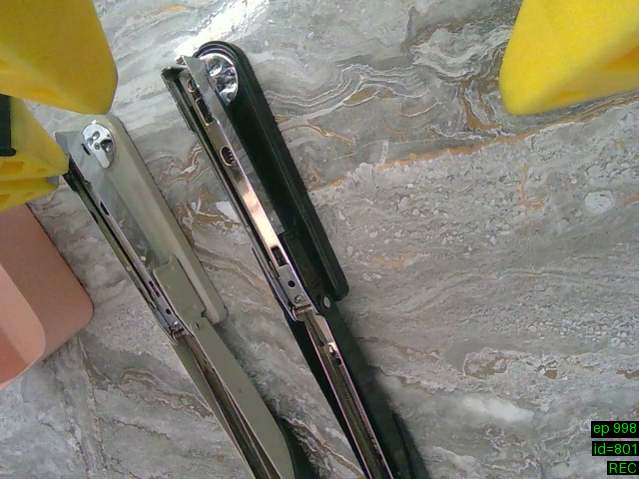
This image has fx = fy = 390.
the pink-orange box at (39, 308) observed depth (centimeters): 25.3
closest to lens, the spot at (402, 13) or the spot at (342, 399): spot at (402, 13)
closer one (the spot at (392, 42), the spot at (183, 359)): spot at (392, 42)
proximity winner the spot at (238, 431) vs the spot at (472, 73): spot at (472, 73)
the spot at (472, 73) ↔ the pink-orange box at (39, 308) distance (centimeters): 28.7
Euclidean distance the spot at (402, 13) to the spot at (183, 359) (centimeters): 22.1
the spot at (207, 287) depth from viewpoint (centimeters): 24.5
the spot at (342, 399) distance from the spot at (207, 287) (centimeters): 10.6
